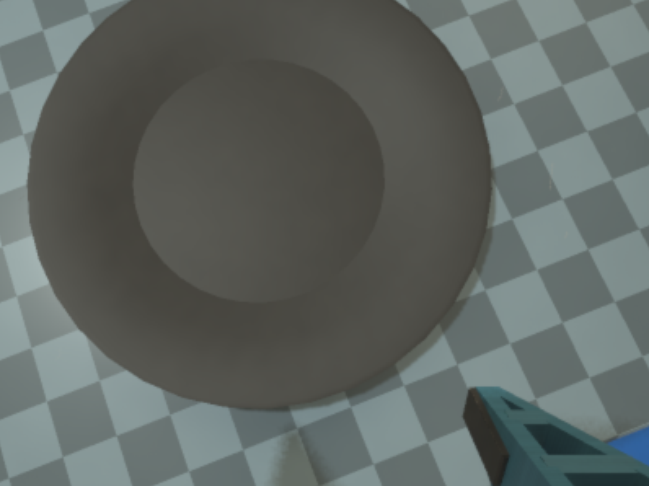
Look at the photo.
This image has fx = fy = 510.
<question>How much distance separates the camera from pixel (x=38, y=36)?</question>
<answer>Around 11 in</answer>
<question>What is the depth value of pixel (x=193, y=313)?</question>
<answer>Around 10 in</answer>
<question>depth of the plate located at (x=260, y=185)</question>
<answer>Around 11 in</answer>
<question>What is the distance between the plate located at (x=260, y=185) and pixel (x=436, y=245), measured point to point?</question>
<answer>Around 4 in</answer>
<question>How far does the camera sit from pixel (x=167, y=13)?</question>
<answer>Around 11 in</answer>
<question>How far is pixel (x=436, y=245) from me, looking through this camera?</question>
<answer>Around 10 in</answer>
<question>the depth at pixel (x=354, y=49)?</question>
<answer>Around 11 in</answer>
